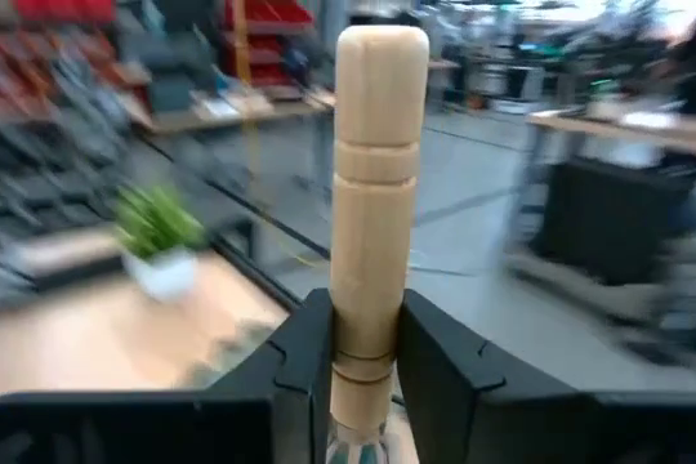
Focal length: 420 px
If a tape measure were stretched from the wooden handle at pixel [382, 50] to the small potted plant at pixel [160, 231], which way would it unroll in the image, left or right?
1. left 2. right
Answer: 1. left
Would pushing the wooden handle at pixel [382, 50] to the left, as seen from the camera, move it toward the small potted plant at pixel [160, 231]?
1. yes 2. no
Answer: 1. yes
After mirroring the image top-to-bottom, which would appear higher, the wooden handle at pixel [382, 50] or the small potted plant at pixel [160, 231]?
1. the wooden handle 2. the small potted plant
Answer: 2. the small potted plant
